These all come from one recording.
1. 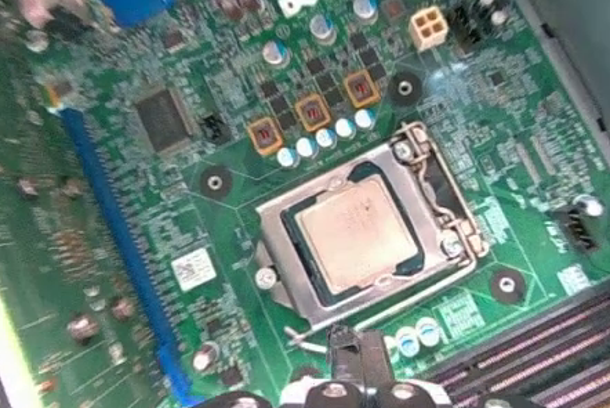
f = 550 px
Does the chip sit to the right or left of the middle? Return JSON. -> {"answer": "left"}
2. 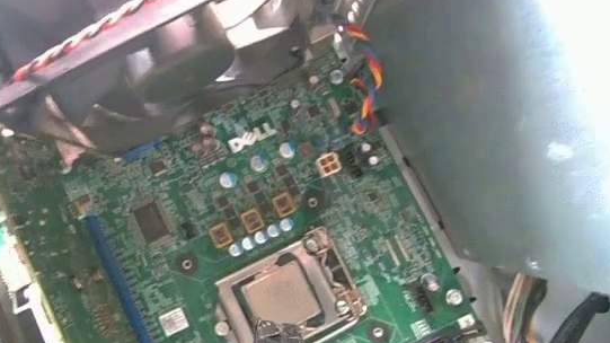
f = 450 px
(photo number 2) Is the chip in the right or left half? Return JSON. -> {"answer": "left"}
